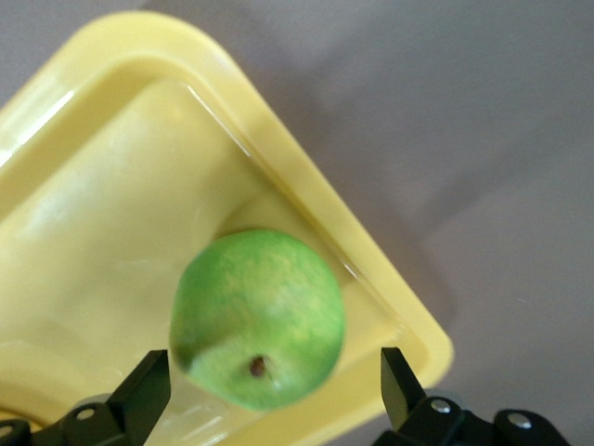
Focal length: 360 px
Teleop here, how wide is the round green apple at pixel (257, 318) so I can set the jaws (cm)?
8 cm
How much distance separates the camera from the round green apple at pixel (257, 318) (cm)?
14 cm
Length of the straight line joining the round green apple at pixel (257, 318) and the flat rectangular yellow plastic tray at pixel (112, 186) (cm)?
10 cm
